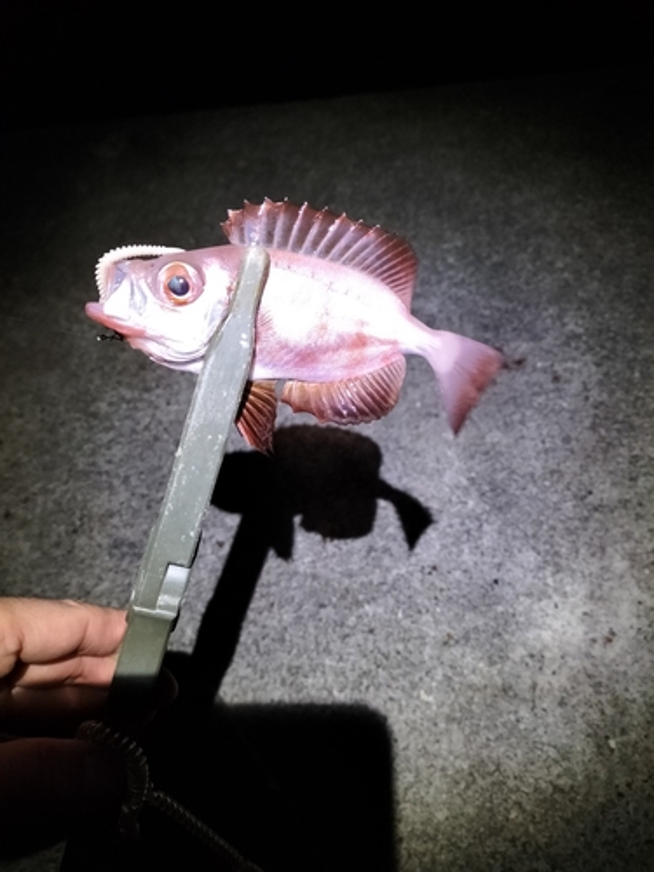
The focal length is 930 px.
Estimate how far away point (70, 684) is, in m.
0.494
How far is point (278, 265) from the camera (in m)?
0.350
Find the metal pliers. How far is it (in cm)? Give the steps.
Location: (187, 496)
Opposite edges: (117, 726), (260, 248)
Span in pixels = √((260 - 117)² + (726 - 248)²) = 499 px
Real span ≈ 19.0 cm
Depth = focal length × real span / span in pixels = 930 × 19.0 / 499 = 35.4 cm
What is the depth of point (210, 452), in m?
0.350
